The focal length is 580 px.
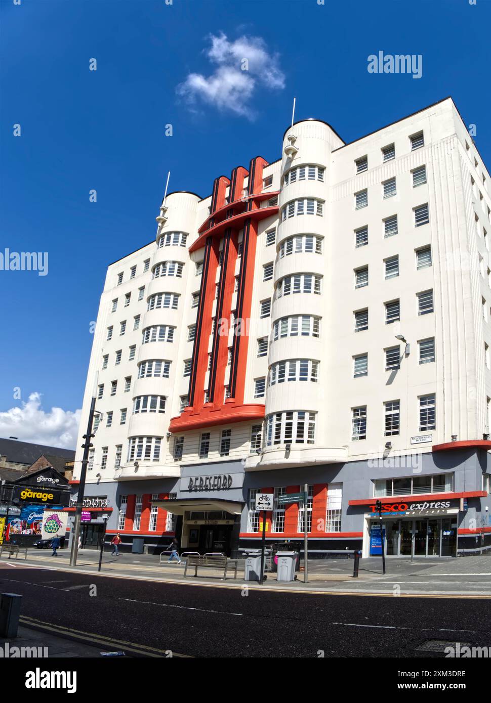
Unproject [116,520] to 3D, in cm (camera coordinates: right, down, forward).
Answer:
(-1116, 1463, 5019)

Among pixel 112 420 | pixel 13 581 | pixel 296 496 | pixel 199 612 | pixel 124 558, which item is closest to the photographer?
pixel 199 612

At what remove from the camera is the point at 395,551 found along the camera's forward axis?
32.2m

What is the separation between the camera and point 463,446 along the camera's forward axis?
1153 inches

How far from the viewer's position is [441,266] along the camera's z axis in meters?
34.2

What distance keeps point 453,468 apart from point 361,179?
71.8 ft

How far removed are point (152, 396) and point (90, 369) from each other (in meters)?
15.3

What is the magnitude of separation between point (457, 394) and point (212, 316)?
22.2m

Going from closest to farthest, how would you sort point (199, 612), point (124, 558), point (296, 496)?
point (199, 612)
point (296, 496)
point (124, 558)

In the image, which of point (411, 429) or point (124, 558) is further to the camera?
point (124, 558)

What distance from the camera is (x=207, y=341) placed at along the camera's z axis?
46969 mm

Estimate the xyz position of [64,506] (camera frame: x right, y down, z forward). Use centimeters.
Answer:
(-2123, 1809, 6775)

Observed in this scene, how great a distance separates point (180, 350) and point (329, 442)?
18345 millimetres

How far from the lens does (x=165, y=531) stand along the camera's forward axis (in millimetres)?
45094

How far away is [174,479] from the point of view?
1809 inches

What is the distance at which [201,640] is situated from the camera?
8945mm

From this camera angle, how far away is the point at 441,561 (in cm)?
2764

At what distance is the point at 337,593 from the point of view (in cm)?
1731

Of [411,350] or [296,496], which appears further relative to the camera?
[411,350]

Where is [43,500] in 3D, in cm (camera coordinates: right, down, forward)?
(-2300, 1701, 6588)

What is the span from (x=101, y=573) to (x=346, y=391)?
1831 cm

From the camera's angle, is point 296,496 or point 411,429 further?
point 411,429

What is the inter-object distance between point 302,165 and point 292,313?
12234mm
